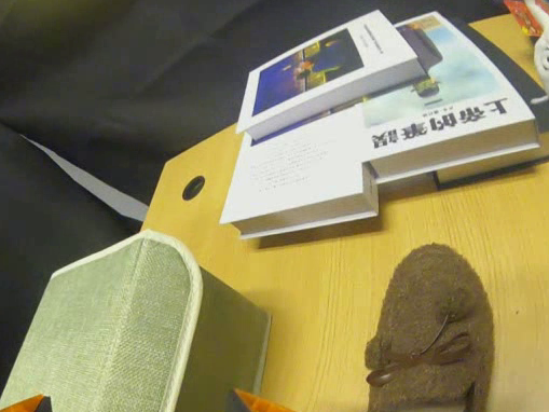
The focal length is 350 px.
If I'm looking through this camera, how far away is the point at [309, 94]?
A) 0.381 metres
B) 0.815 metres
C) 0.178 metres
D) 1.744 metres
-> A
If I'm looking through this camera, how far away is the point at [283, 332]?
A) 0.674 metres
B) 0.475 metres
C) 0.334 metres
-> C
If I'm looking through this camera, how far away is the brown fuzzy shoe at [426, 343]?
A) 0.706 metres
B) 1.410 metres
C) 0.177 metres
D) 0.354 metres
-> C
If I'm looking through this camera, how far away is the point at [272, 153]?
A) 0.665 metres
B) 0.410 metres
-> B
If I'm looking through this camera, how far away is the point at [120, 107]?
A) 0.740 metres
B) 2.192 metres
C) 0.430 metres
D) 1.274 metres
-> A
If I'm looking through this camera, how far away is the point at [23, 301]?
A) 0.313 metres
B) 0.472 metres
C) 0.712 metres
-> C
